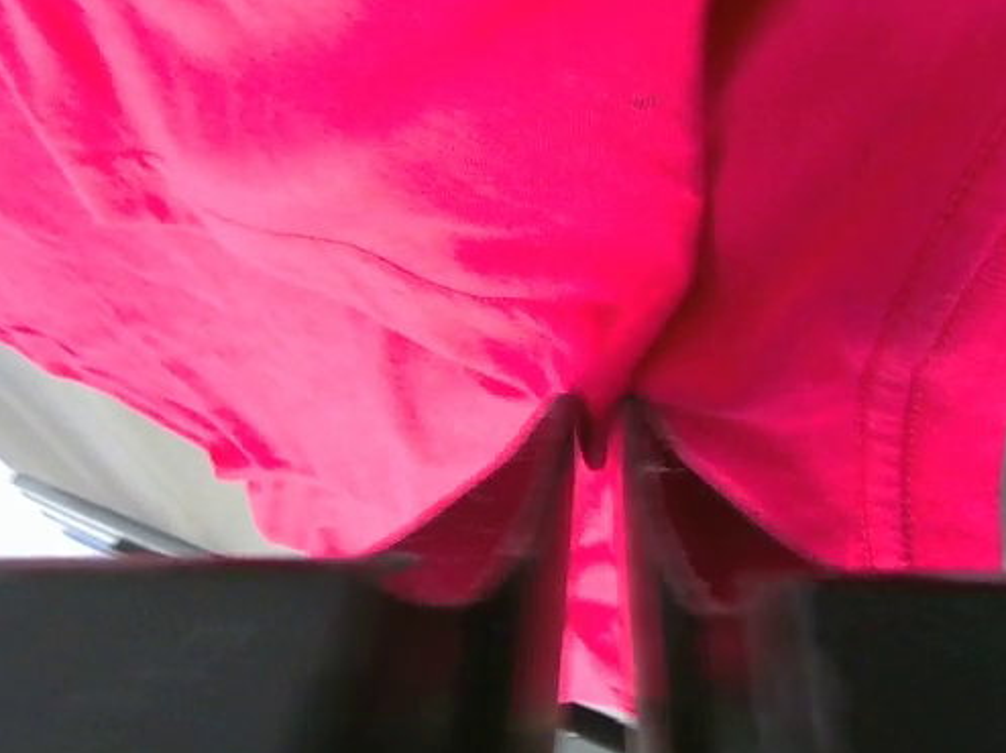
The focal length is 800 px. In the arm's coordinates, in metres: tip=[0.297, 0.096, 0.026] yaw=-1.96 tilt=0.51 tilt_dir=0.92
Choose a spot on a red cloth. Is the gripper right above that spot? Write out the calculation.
Red cloth: pixel (402, 125)
Spot straight below the gripper: (610, 385)
Offset right in the image ≈ -0.040 m
Offset up in the image ≈ 0.045 m
Image right, in the arm's axes = (cos(yaw), sin(yaw)) = (cos(-1.96), sin(-1.96)) = (-0.379, -0.925)
Image up, in the arm's axes = (-sin(yaw), cos(yaw)) = (0.925, -0.379)
Move = offset right × image right + offset up × image up = -0.040 × (-0.379, -0.925) + 0.045 × (0.925, -0.379) = (0.057, 0.020) m
Goal = tip + move = (0.297, 0.096) + (0.057, 0.020) = (0.354, 0.116) m
Length of the move = √(0.057² + 0.020²) = 0.060 m
Lined up (within 0.02 m)? 0.060 ≥ 0.02, so no
